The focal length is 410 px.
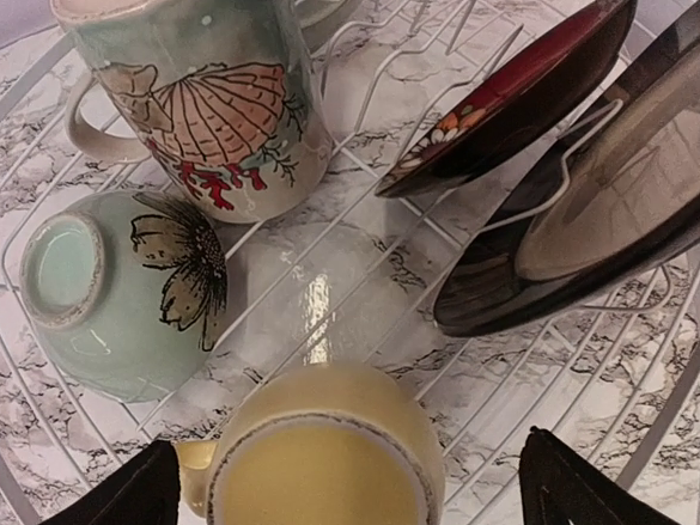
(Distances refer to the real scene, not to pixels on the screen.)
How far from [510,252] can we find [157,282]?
5.98 inches

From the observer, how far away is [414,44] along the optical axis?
0.894 ft

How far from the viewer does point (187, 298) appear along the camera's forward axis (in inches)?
6.94

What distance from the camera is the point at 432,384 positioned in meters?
0.22

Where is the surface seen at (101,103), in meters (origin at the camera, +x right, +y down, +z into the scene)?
(-0.201, -0.129, 0.275)

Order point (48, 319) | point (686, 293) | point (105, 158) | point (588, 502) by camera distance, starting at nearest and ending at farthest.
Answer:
point (588, 502)
point (48, 319)
point (105, 158)
point (686, 293)

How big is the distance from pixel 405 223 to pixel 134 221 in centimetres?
14.7

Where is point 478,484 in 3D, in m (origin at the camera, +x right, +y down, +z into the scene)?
(0.072, 0.124, 0.200)

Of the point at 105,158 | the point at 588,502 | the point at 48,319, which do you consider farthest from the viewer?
the point at 105,158

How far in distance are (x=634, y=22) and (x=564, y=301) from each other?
0.39 meters

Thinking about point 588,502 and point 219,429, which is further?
point 219,429

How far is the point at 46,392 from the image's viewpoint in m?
0.22

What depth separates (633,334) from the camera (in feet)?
0.71

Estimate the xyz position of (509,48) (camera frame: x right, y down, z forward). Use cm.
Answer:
(12.3, -16.3, 27.1)

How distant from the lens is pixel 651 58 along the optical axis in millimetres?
170

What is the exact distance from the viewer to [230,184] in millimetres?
172

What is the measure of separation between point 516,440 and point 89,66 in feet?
0.86

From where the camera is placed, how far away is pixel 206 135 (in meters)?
0.14

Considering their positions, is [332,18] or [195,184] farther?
[332,18]

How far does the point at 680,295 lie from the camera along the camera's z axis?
0.22 meters

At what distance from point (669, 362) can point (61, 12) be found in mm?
350

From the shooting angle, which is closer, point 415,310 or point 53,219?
point 53,219

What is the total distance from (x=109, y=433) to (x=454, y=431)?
0.678ft
